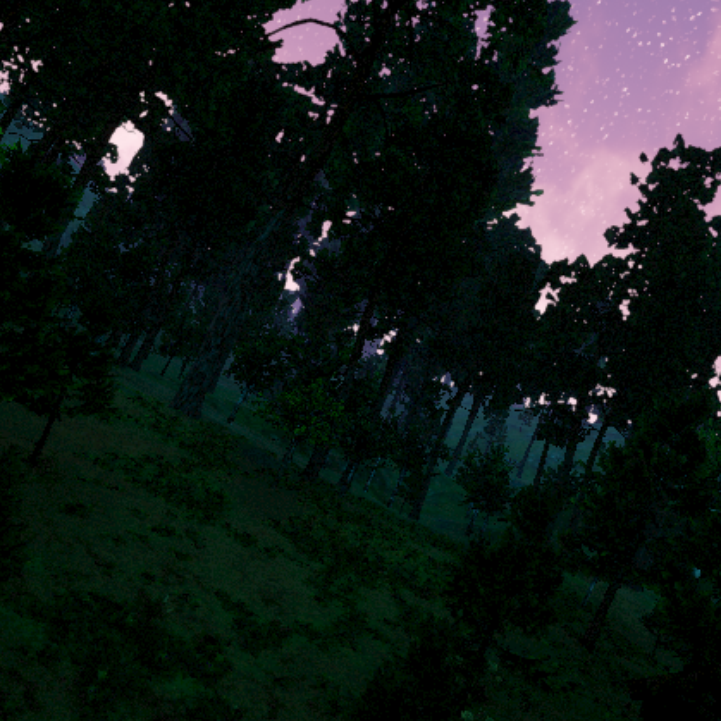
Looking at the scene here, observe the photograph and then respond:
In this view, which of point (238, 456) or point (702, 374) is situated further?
point (702, 374)

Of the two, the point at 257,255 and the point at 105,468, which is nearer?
the point at 105,468

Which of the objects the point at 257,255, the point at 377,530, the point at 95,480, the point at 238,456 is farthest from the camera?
the point at 257,255

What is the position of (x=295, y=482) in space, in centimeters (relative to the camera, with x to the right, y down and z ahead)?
(-355, 660, 2935)

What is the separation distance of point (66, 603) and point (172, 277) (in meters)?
55.8

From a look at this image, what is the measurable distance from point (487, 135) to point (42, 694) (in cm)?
3631

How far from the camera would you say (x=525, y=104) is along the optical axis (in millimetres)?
76529

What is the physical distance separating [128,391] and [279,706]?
2272 cm

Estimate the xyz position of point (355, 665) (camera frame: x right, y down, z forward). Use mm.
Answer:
(-163, 8070, 14401)

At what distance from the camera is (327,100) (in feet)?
182

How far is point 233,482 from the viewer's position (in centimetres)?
2472

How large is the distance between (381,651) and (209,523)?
26.3 feet

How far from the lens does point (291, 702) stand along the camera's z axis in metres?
11.6

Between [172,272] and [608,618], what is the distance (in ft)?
172

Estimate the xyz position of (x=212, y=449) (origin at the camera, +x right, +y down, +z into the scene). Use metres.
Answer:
(-7.70, 4.69, 28.39)

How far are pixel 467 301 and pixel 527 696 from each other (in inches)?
2068

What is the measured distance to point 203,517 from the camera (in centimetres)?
2081

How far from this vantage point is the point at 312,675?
42.8ft

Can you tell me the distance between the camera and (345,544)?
24928 millimetres

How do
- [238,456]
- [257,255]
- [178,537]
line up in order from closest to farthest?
[178,537] → [238,456] → [257,255]

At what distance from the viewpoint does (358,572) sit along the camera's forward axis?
2190cm

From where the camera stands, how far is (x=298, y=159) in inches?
2128

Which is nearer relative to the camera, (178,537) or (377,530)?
(178,537)
